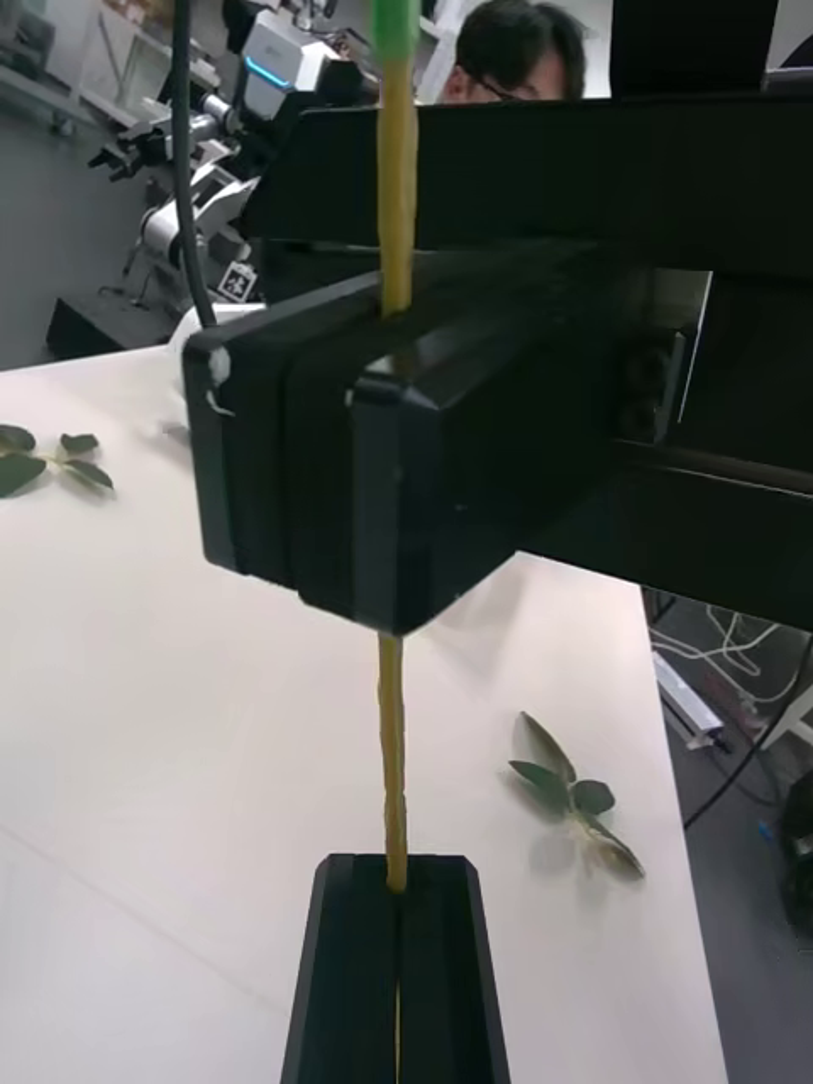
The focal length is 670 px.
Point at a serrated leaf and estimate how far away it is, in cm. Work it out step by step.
Pixel: (551, 754)
Opposite edges: (521, 713), (573, 782)
Size in pixels = √((573 − 521)² + (782 − 713)²) = 86 px
Actual size ≈ 7.0 cm
Distance from the camera = focal length × actual size ÷ size in pixels = 670 × 7.0 ÷ 86 = 54.5 cm
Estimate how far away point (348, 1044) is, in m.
0.082
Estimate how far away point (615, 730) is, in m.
0.634
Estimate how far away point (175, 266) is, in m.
2.033
